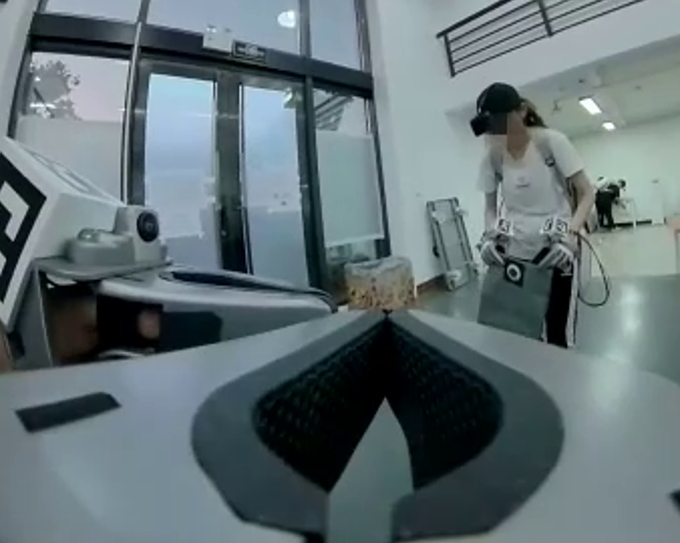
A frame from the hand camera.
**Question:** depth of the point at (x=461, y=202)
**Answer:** 4.02 m

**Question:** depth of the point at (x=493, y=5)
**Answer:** 2.67 m

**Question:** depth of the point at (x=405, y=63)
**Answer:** 3.20 m

